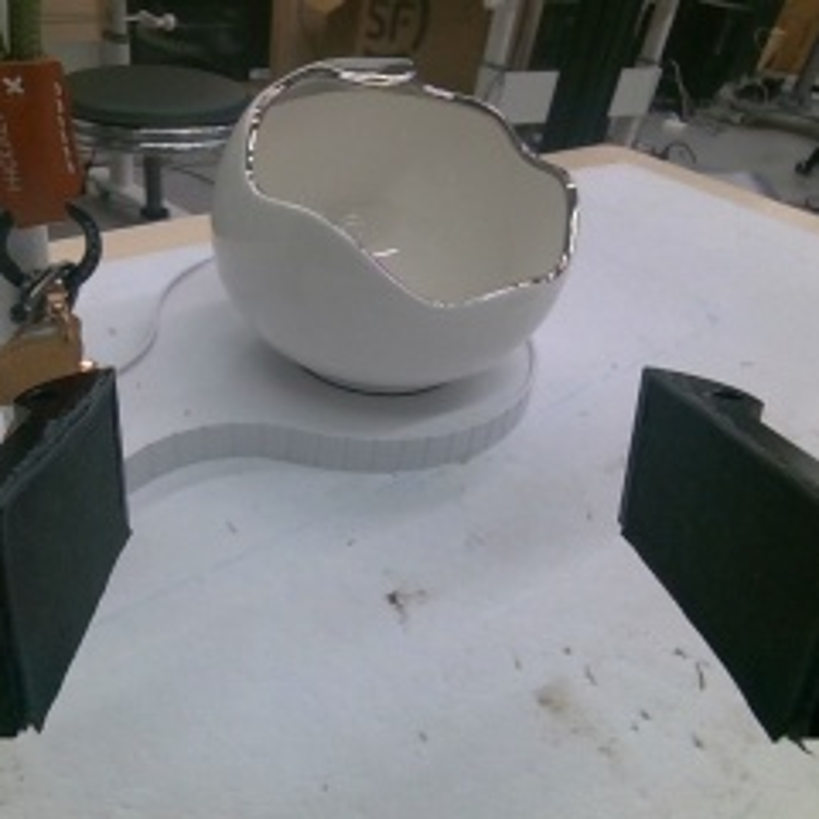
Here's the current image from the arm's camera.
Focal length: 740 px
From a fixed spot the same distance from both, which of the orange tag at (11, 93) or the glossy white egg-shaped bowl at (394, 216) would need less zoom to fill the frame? The glossy white egg-shaped bowl.
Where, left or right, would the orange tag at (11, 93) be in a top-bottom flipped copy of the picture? Left.
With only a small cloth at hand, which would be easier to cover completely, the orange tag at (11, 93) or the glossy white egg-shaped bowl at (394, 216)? The orange tag.
